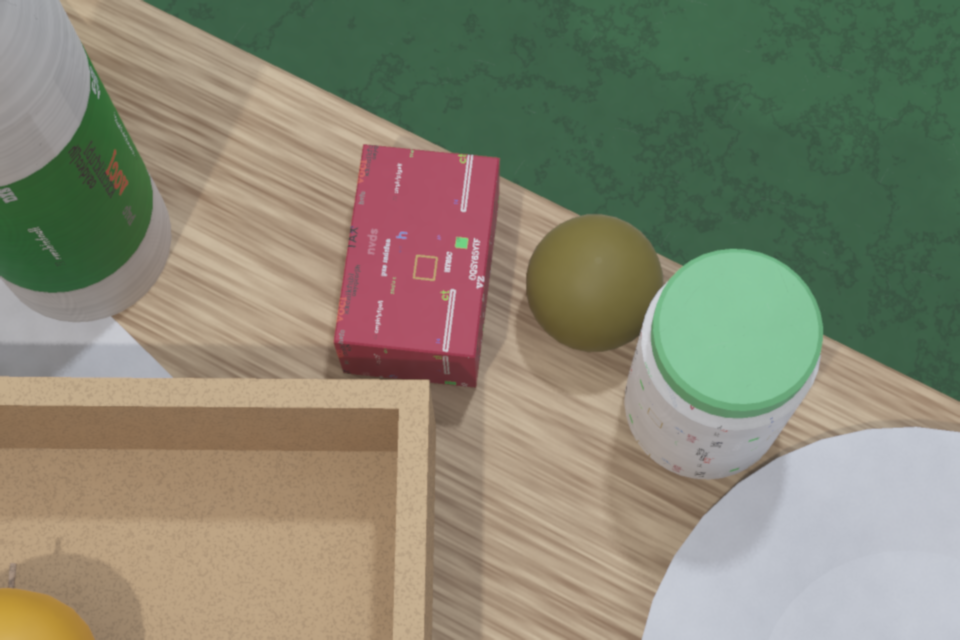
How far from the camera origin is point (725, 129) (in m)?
1.569

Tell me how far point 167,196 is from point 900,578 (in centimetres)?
35.0

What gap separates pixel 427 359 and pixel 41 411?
0.151 meters

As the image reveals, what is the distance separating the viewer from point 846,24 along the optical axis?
1.601 metres

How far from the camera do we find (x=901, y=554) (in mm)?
666

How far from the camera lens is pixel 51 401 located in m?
0.616

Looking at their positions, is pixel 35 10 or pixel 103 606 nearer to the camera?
pixel 35 10

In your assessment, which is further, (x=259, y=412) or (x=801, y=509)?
(x=801, y=509)

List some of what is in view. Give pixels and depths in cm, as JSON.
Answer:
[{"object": "jar", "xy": [722, 363], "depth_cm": 58.1}, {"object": "ball", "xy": [593, 282], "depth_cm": 64.8}]

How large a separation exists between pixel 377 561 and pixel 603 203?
917mm

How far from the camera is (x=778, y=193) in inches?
60.97

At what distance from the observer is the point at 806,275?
4.999ft

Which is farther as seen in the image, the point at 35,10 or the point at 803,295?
the point at 803,295

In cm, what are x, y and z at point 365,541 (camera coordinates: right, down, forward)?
(-4.7, 9.0, 67.1)

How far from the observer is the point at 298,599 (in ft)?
2.179

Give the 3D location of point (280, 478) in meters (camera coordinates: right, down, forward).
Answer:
(-0.082, 0.065, 0.679)

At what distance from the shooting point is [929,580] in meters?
0.663
